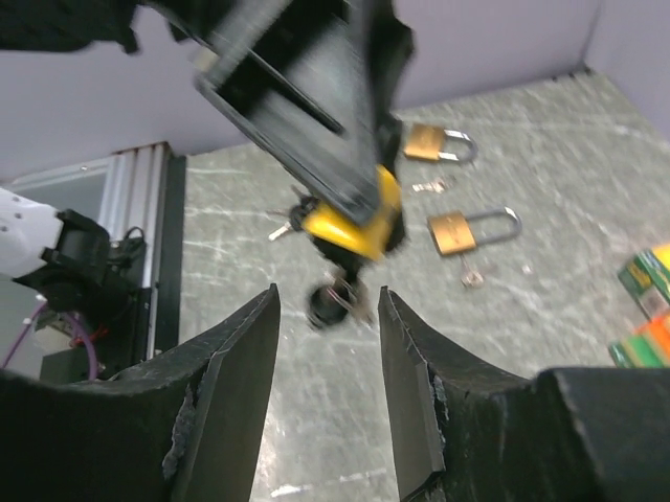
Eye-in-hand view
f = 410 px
Q: I need to know whether the padlock at (x=452, y=234) is less than 20 centimeters from the hand's fingertips.
A: no
